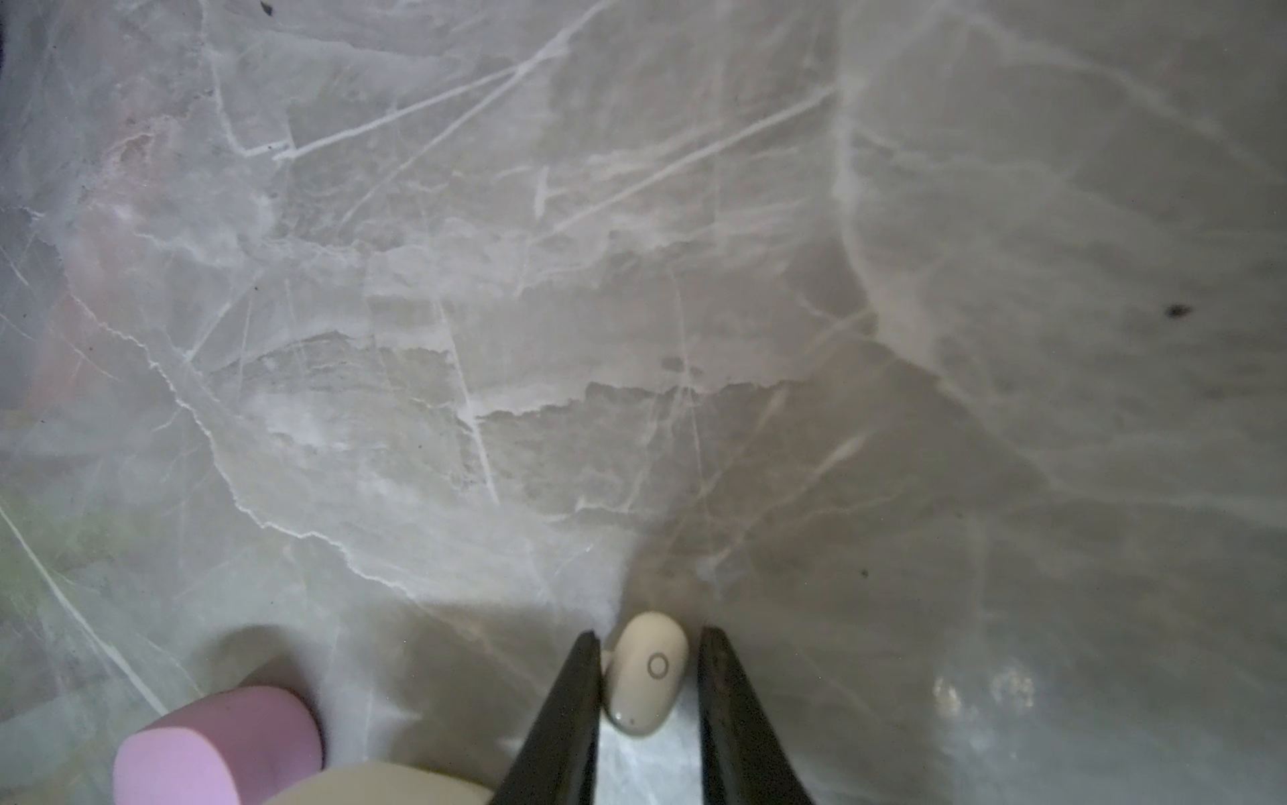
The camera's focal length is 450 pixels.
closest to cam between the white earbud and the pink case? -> white earbud
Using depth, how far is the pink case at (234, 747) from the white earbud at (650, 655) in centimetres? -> 11.8
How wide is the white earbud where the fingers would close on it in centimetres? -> 1.5
